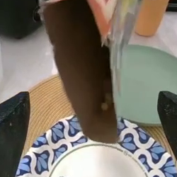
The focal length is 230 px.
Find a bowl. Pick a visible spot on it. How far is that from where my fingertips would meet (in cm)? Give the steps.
Where the fingertips would meet: at (95, 102), depth ≈ 11.0 cm
Bowl: at (93, 166), depth ≈ 29.9 cm
Ahead = object depth - fingertip depth = 29.9 - 11.0 = 18.9 cm
Right of the fingertips ≈ 1.5 cm
Down from the fingertips ≈ 11.8 cm
Total distance = sqrt(ahead^2 + right^2 + down^2) = sqrt(18.9^2 + 1.5^2 + 11.8^2) = 22.3 cm
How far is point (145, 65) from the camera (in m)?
0.456
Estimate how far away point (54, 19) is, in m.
0.114
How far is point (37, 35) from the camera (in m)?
0.576
